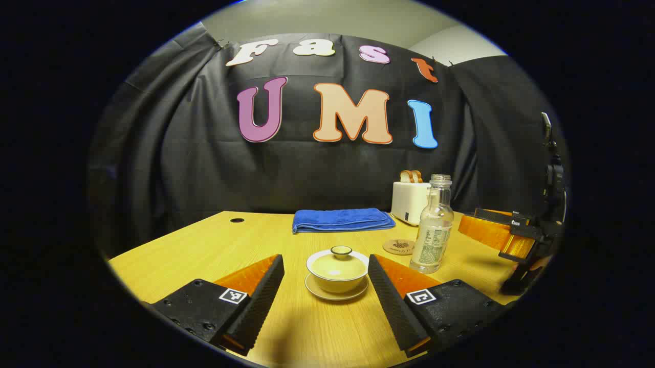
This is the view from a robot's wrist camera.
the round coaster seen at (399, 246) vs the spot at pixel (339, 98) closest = The round coaster seen at (399, 246).
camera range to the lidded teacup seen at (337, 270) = 17.4 cm.
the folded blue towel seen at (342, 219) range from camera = 55.9 cm.
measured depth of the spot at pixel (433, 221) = 20.1 cm.
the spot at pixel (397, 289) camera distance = 7.9 cm.
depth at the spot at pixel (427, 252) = 20.1 cm.
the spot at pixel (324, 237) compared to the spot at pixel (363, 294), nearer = The spot at pixel (363, 294).
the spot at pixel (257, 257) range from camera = 28.7 cm.
